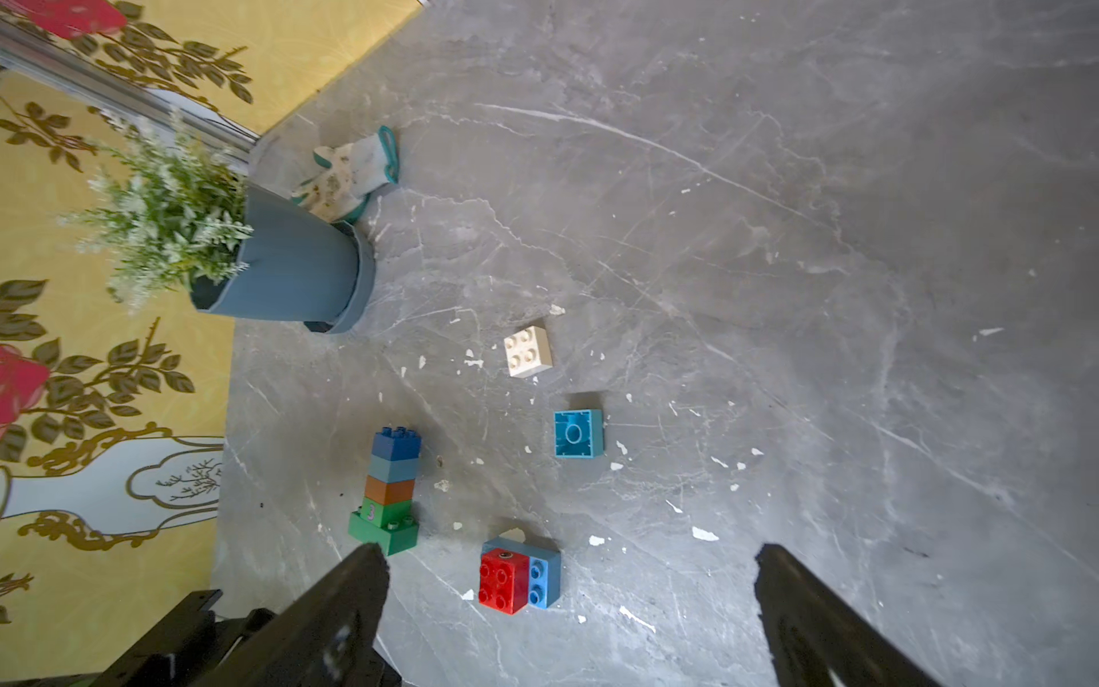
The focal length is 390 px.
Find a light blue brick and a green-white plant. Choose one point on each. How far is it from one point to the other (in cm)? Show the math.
Light blue brick: pixel (387, 470), depth ≈ 36.4 cm
Green-white plant: pixel (169, 216), depth ≈ 33.3 cm
Difference across the image ≈ 27.6 cm
Depth difference = 36.4 - 33.3 = 3.1 cm
Distance = sqrt(difference across the image^2 + depth difference^2) = sqrt(27.6^2 + 3.1^2) = 27.8 cm
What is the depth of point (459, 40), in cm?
45.6
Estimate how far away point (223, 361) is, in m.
0.654
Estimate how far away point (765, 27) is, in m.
0.286
